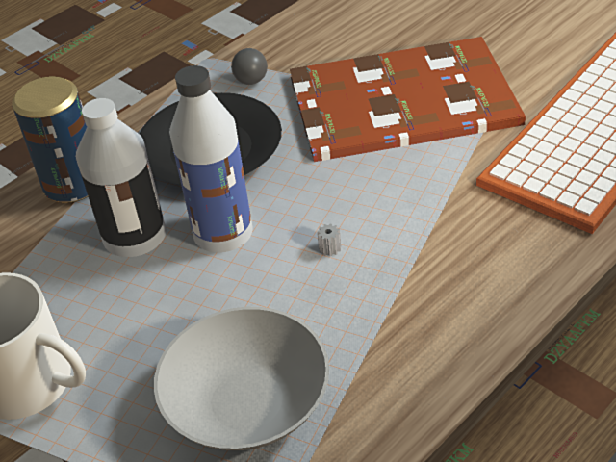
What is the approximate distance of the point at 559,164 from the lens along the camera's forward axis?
1019 millimetres

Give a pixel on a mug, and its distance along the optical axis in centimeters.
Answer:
[31,351], 82.5 centimeters

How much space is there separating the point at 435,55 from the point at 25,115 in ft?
1.580

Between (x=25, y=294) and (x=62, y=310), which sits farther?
(x=62, y=310)

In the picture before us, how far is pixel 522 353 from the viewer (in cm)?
87.1

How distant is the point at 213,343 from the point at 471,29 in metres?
0.575

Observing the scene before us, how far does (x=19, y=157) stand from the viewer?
7.483 ft

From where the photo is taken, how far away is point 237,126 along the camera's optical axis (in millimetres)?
1127

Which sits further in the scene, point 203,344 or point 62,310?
point 62,310

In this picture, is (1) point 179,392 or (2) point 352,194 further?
(2) point 352,194

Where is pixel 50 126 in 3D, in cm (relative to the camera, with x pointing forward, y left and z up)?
(98.8, 25.5, 10.3)

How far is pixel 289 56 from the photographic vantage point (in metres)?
1.227

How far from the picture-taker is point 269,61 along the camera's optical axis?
122.3 centimetres

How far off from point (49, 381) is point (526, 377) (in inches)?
41.71

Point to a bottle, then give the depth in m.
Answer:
(118,182), 0.929 m

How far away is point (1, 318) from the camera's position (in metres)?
0.895

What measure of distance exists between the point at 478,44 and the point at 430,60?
0.064 metres

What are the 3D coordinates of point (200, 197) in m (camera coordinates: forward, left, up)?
(0.941, 0.101, 0.031)

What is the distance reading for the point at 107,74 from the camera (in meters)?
2.491
